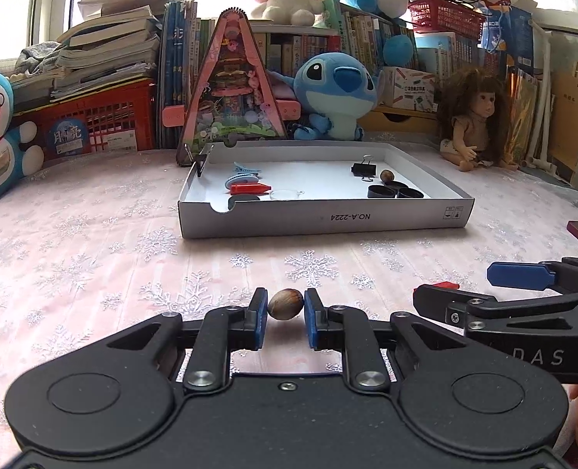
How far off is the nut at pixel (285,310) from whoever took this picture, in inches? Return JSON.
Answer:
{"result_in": 6.0}
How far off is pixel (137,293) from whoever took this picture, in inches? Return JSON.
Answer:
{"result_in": 7.1}
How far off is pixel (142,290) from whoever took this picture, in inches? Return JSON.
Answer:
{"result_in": 7.2}
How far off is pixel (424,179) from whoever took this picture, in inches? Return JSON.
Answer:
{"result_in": 14.2}
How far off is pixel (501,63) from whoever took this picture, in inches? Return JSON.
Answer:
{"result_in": 21.3}
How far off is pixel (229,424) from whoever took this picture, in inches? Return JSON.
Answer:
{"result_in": 1.8}
